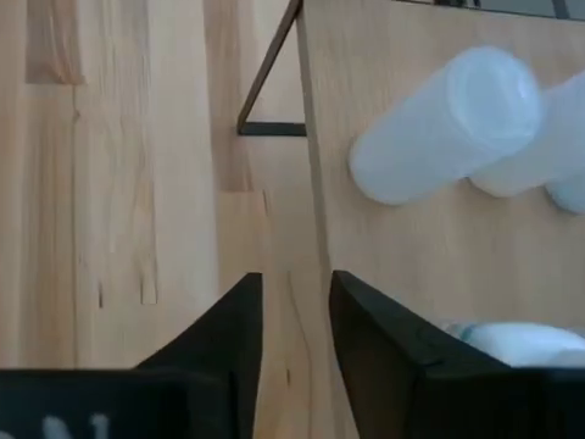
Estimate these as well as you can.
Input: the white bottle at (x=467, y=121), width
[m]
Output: 0.031 metres.
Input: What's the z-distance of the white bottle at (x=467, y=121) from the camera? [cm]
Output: 10.9 centimetres.
